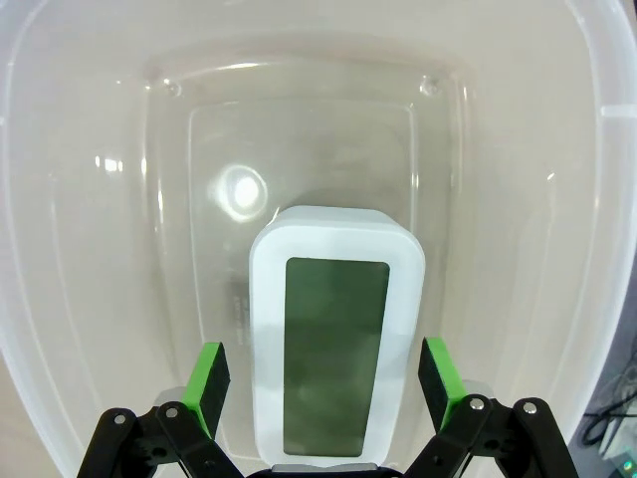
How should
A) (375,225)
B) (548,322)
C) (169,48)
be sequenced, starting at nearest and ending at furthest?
(375,225), (169,48), (548,322)

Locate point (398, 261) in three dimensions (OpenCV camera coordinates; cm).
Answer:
(3.0, 0.6, 13.7)

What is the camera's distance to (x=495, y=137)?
16.9 centimetres

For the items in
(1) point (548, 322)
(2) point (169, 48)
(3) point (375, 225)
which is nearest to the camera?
(3) point (375, 225)

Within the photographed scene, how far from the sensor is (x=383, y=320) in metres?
0.144

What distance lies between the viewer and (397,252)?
13.6cm

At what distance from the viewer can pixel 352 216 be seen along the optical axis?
0.154m

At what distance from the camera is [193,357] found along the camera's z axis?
20.8 centimetres

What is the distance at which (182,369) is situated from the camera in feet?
0.690

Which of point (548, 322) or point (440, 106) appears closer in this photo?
point (440, 106)

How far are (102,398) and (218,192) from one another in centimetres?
18.7

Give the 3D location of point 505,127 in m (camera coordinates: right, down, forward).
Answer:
(0.098, -0.063, 0.167)

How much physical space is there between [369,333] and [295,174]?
8.5 centimetres

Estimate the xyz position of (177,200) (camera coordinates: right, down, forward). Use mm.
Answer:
(-76, -24, 182)

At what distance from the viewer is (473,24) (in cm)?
15.3

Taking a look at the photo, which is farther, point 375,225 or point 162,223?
point 162,223

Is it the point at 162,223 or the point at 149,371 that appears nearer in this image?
the point at 162,223

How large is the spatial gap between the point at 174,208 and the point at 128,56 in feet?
0.299

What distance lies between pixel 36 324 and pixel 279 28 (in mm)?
259

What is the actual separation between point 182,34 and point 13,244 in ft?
0.607

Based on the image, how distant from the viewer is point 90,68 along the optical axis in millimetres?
161

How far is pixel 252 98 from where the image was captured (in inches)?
6.58

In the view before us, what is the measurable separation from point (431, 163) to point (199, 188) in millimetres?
120
